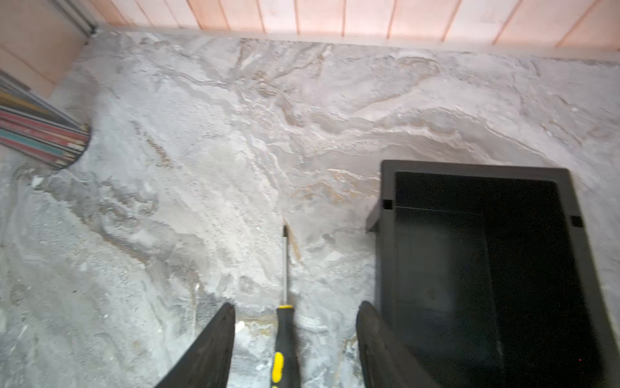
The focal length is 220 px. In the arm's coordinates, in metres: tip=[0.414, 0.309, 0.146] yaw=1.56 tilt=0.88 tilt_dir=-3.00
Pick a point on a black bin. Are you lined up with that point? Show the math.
Black bin: pixel (489, 301)
Where the gripper would land, going straight down: (325, 302)
Error right in the image ~ 0.147 m
Error up in the image ~ 0.004 m
Image right, in the arm's axes = (cos(yaw), sin(yaw)) = (cos(1.56), sin(1.56)) = (0.011, 1.000)
Image up, in the arm's axes = (-sin(yaw), cos(yaw)) = (-1.000, 0.011)
Move = error right * image right + error up * image up = 0.147 * (0.011, 1.000) + 0.004 * (-1.000, 0.011) = (-0.002, 0.147) m
Target = tip + move = (0.414, 0.309) + (-0.002, 0.147) = (0.412, 0.456) m
Length of the move = sqrt((-0.002)**2 + 0.147**2) = 0.147 m
Lined up (within 0.02 m)? 0.147 >= 0.02, so no
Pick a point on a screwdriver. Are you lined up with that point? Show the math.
Screwdriver: pixel (285, 371)
Where the gripper would land, going straight down: (325, 302)
Error right in the image ~ -0.036 m
Error up in the image ~ -0.050 m
Image right, in the arm's axes = (cos(yaw), sin(yaw)) = (cos(1.56), sin(1.56)) = (0.011, 1.000)
Image up, in the arm's axes = (-sin(yaw), cos(yaw)) = (-1.000, 0.011)
Move = error right * image right + error up * image up = -0.036 * (0.011, 1.000) + (-0.050) * (-1.000, 0.011) = (0.050, -0.037) m
Target = tip + move = (0.414, 0.309) + (0.050, -0.037) = (0.464, 0.272) m
Length of the move = sqrt(0.050**2 + (-0.037)**2) = 0.062 m
Lined up (within 0.02 m)? 0.062 >= 0.02, so no
